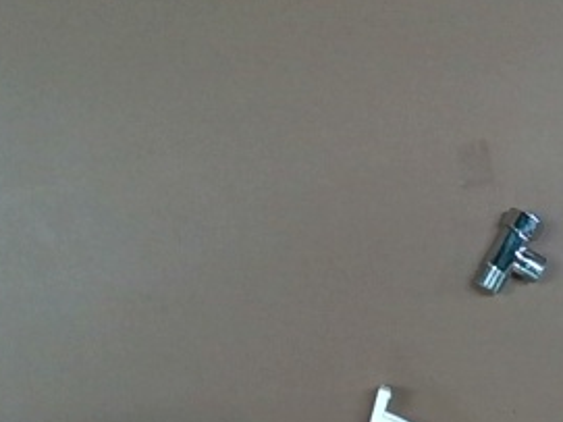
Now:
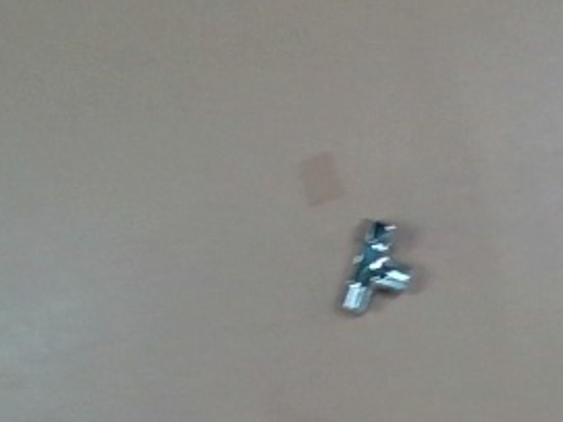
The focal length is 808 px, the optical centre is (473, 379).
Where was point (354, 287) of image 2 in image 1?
[494, 269]
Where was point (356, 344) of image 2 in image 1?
[483, 320]
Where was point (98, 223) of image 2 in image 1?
[264, 172]
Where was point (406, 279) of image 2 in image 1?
[540, 270]
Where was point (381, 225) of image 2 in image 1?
[526, 216]
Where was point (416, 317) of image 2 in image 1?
[541, 304]
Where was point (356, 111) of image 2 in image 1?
[518, 107]
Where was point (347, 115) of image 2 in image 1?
[510, 109]
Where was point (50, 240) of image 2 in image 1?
[217, 180]
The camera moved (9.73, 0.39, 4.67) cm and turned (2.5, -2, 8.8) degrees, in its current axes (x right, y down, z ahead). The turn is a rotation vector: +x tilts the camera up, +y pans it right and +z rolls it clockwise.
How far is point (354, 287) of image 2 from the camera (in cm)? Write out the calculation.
In image 1: (494, 269)
Lens distortion: small
Corrected for the turn = (494, 269) rotated by (-2.5, 2, -8.8) degrees = (508, 300)
Parallax in x = 508 − 354 = 154 px
Pixels from centre = 508 − 473 = 35 px
Depth = (focal length × move right − pixels from centre × move ahead) ÷ parallax = (808 × 9.73 − 35 × 4.67) ÷ 154 = (7861.84 − 163.45) ÷ 154 = 7698.39 ÷ 154 = 50.0 cm
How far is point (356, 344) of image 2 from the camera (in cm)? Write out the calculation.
In image 1: (483, 320)
Lens distortion: small
Corrected for the turn = (483, 320) rotated by (-2.5, 2, -8.8) degrees = (505, 352)
Parallax in x = 505 − 356 = 149 px
Pixels from centre = 505 − 473 = 32 px
Depth = (focal length × move right − pixels from centre × move ahead) ÷ parallax = (808 × 9.73 − 32 × 4.67) ÷ 149 = (7861.84 − 149.44) ÷ 149 = 7712.4 ÷ 149 = 51.8 cm
